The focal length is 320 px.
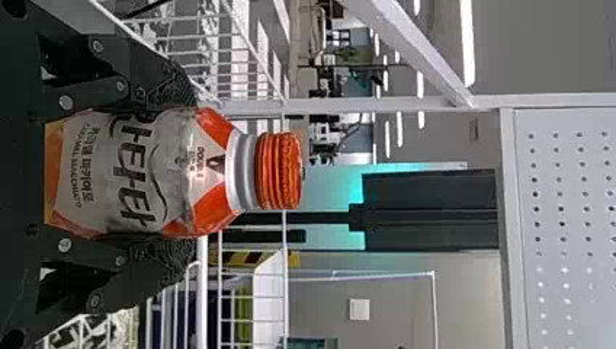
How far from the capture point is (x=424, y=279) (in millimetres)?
1890

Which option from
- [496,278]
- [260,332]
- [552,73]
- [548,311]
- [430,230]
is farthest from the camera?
[552,73]

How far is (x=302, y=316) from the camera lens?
1962 mm

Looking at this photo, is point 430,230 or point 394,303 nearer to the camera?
point 430,230

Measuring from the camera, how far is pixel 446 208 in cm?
126.1

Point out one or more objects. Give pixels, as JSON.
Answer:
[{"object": "ribbed orange cap", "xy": [279, 172]}]

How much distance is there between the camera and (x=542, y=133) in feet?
1.123

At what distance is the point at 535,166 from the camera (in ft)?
1.117

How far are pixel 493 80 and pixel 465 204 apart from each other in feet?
8.149

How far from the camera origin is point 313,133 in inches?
300.31

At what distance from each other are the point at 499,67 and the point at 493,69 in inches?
3.62

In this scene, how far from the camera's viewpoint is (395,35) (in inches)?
7.63

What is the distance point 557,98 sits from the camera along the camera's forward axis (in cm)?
34.1

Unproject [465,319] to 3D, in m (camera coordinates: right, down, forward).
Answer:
(0.937, 0.869, 1.858)

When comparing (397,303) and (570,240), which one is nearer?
(570,240)

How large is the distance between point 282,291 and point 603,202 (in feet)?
4.072

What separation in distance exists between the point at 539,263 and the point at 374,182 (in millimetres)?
991

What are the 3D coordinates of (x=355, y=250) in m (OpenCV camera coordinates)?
(0.293, 0.483, 1.960)
